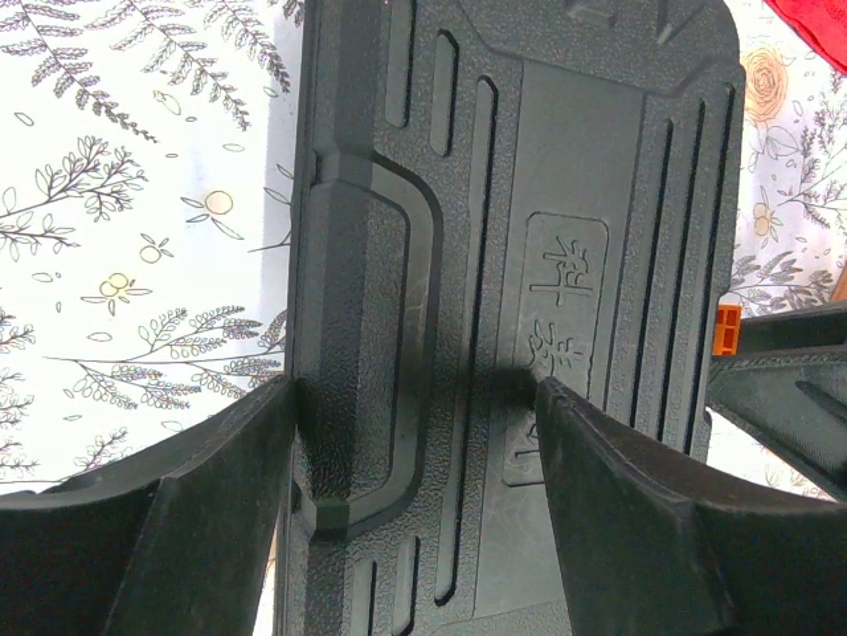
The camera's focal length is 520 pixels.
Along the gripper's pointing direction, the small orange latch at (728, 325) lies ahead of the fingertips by 2.0 inches.
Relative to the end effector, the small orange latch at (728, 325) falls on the right.
